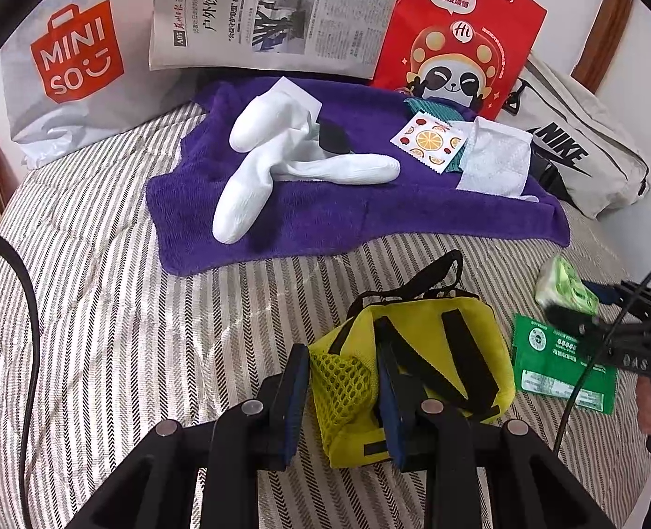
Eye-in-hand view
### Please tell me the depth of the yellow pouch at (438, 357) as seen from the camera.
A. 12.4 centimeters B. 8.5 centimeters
A. 12.4 centimeters

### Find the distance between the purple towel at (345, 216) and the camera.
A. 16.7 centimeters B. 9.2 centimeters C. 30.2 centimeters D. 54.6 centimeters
A. 16.7 centimeters

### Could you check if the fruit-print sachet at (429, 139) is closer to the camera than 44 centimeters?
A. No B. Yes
B. Yes

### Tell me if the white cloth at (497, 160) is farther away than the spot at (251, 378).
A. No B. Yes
B. Yes

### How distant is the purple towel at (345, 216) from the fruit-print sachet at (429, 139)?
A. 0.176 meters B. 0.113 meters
A. 0.176 meters

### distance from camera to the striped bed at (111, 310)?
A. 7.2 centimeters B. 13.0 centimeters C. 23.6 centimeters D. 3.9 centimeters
B. 13.0 centimeters

